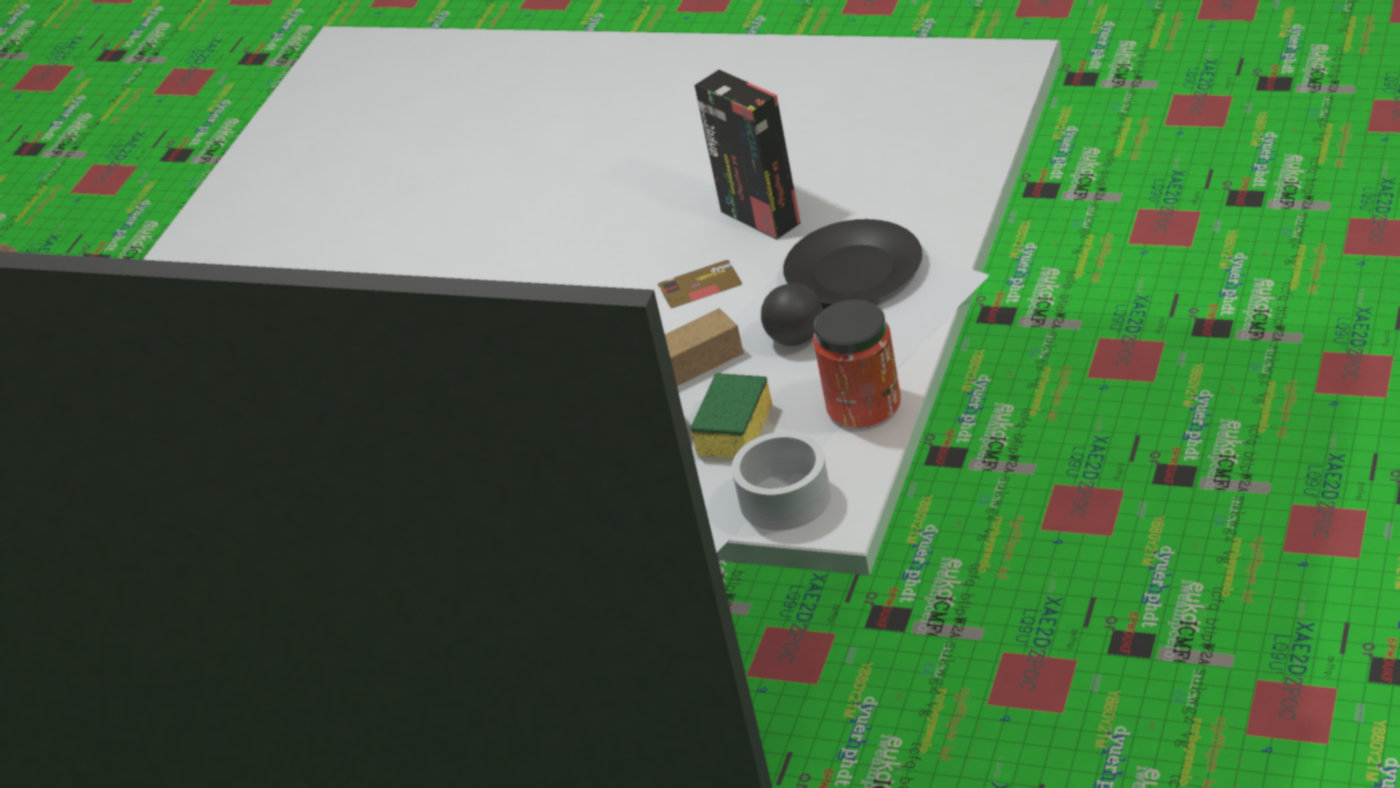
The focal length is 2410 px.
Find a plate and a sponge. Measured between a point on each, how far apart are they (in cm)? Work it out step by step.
Plate: at (854, 260), depth: about 267.1 cm
Sponge: at (731, 414), depth: about 244.8 cm
Gap across the image: about 21.9 cm
Depth gap = 267.1 - 244.8 = 22.3 cm
Distance = sqrt(gap across the image^2 + depth gap^2) = sqrt(21.9^2 + 22.3^2) = 31.3 cm
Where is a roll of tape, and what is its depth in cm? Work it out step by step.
Position in the image: (784, 500)
Opposite edges: (736, 490), (826, 472)
Size in the image = sqrt((826 - 736)^2 + (490 - 472)^2) = 92 px
Actual size: about 8.9 cm
Depth = focal length * actual size / size in the image = 2410 * 8.9 / 92 = 233.1 cm
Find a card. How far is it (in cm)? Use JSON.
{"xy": [699, 283], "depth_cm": 269.5}
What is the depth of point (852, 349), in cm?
238.9
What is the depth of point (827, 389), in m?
2.440
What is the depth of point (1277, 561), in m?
3.184
